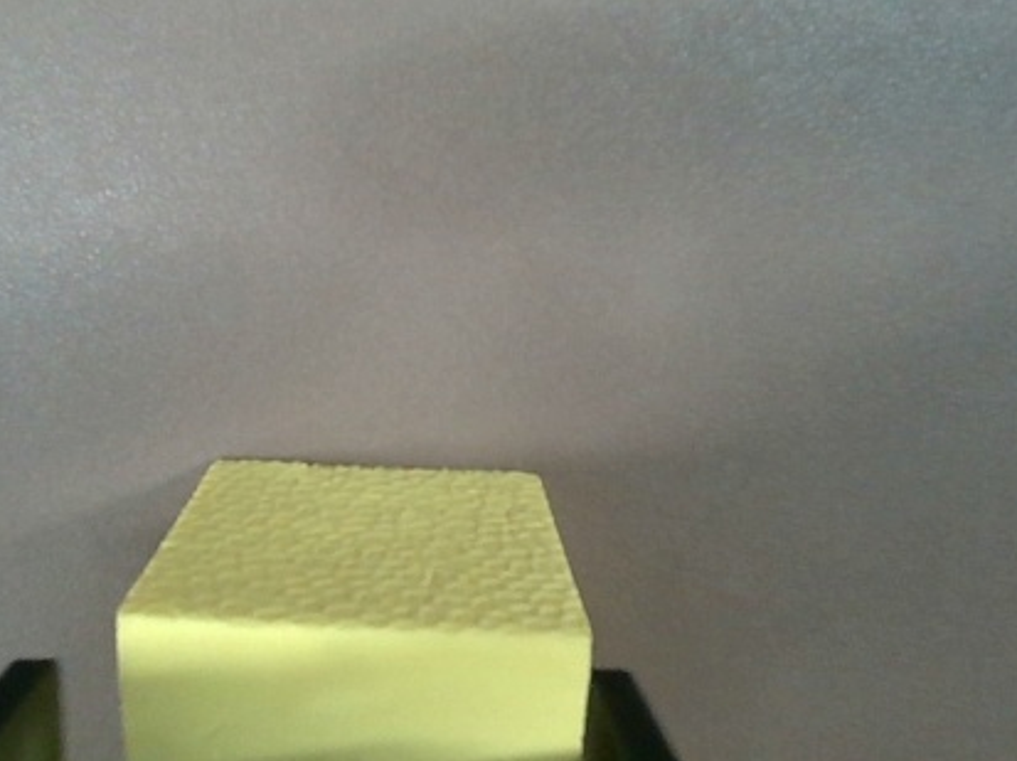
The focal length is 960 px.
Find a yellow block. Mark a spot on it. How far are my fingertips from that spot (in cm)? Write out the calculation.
Where the fingertips would meet: at (322, 723), depth ≈ 16.4 cm
Yellow block: at (355, 646), depth ≈ 11.9 cm
Ahead = object depth − fingertip depth = 11.9 − 16.4 = -4.5 cm
Right of the fingertips ≈ 0.7 cm
Down from the fingertips ≈ -2.7 cm
Total distance = √(ahead² + right² + down²) = √((-4.5)² + 0.7² + (-2.7)²) = 5.3 cm
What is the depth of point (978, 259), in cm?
16.4
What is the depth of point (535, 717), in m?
0.12
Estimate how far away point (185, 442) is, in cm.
17.7
